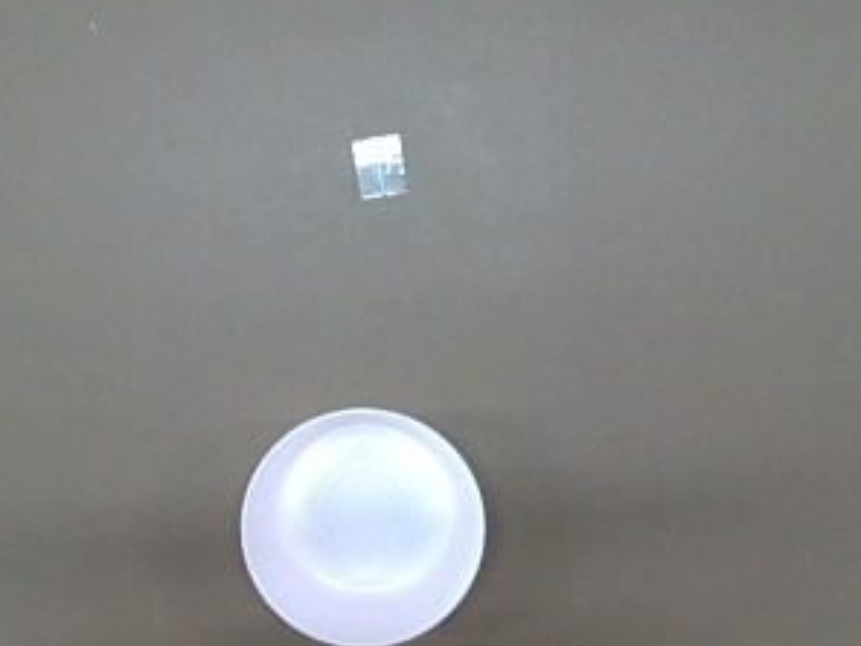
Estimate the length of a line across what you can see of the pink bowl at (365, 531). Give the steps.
Physical span ≈ 12.4 cm
Opposite edges: (239, 529), (487, 529)
Span in the image = 487 − 239 = 248 px
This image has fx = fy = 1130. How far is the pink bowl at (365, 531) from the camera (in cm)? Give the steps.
Depth = focal length × physical span / span in the image = 1130 × 12.4 / 248 = 56.5 cm
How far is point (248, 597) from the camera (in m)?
0.599
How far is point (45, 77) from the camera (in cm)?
57.2
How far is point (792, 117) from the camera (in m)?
0.573
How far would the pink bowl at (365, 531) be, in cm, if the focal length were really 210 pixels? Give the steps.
Depth = focal length × physical span / span in the image = 210 × 12.4 / 248 = 10.5 cm
